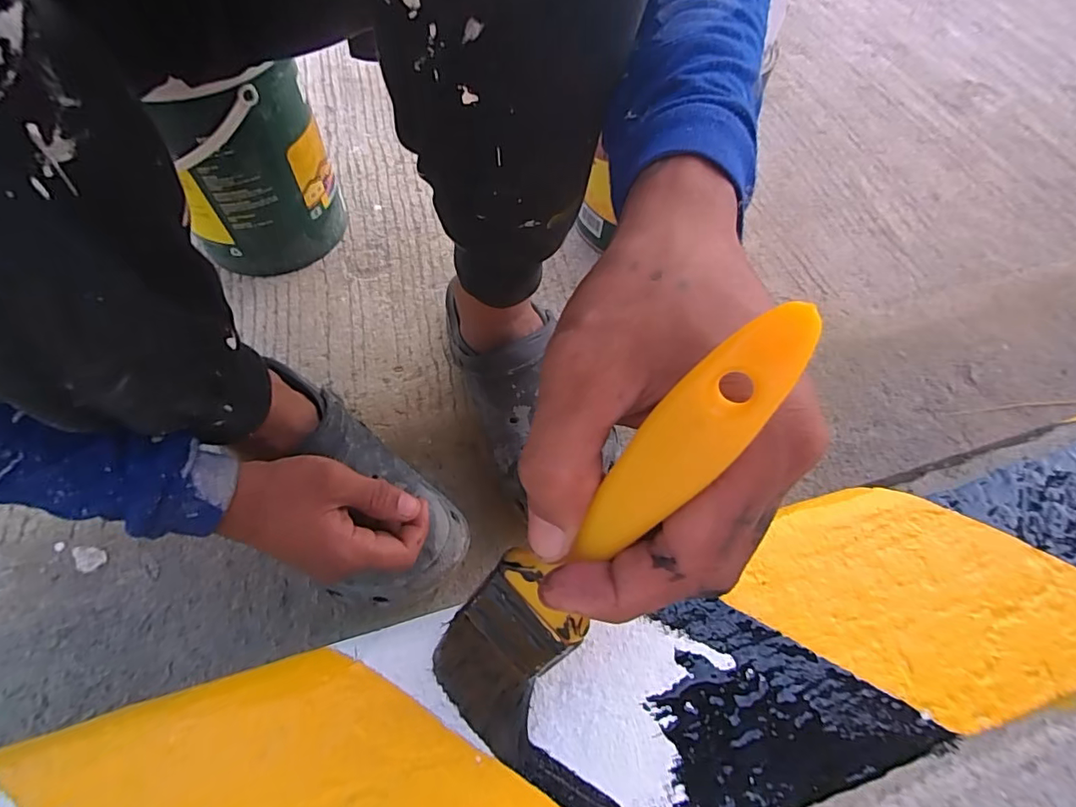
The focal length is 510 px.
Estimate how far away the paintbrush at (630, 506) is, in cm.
15.9
